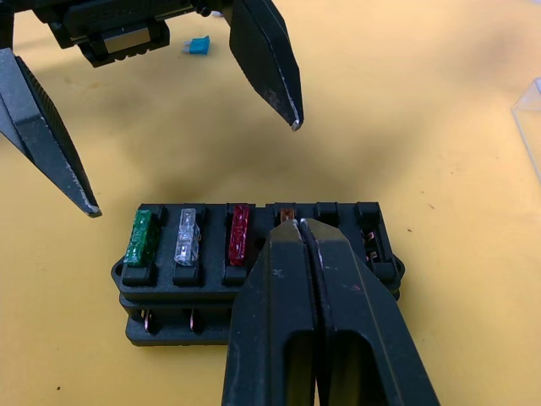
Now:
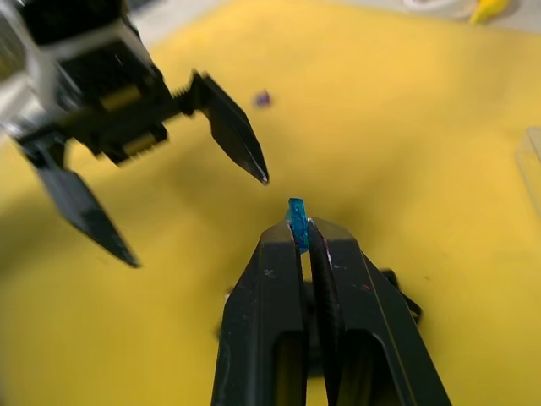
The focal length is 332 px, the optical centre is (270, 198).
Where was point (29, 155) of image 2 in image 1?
out of view
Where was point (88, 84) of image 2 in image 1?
out of view
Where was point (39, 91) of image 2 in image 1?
out of view
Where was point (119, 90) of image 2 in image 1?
out of view
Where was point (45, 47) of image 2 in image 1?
out of view
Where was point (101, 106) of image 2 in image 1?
out of view
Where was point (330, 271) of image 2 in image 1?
on the gripper
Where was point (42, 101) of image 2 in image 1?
out of view
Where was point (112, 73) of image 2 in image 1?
out of view
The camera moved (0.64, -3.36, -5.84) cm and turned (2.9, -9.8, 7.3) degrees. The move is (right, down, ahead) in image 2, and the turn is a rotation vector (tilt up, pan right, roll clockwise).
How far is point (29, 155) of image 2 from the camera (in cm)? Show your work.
Same point in image 1: out of view, so can't triangulate
Estimated depth ≈ 15.0 cm
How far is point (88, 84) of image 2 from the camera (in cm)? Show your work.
Same point in image 1: out of view, so can't triangulate
Estimated depth ≈ 15.1 cm
